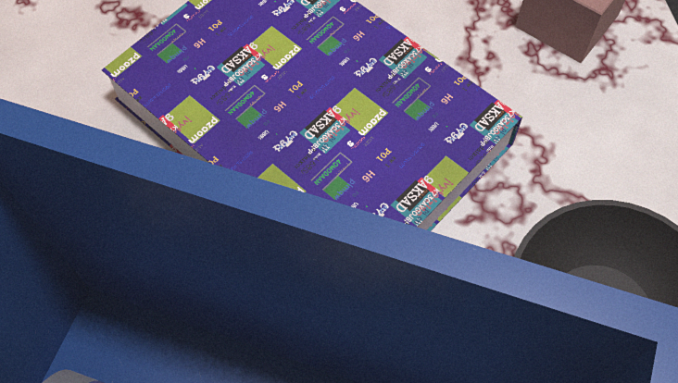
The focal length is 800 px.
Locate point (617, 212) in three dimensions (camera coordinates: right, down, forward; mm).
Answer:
(140, 10, 406)

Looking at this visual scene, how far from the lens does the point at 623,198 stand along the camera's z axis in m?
0.440

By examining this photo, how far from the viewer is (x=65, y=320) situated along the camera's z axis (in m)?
0.400

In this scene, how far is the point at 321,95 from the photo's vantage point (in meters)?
0.438

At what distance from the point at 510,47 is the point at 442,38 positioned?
0.042 meters

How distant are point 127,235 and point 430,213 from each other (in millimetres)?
158

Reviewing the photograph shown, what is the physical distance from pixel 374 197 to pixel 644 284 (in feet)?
0.474

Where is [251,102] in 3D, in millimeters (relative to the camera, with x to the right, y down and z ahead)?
(-48, -49, 437)

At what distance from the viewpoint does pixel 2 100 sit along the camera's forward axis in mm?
271

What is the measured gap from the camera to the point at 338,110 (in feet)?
1.422

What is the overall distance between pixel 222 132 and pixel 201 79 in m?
0.038

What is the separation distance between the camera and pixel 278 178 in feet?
1.361

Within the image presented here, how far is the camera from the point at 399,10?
1.647ft

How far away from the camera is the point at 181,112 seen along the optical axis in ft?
1.425

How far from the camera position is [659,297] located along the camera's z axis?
40.7 centimetres

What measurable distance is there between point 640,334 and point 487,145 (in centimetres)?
20.2

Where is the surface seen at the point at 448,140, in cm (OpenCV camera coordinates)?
(5.8, -2.7, 42.4)
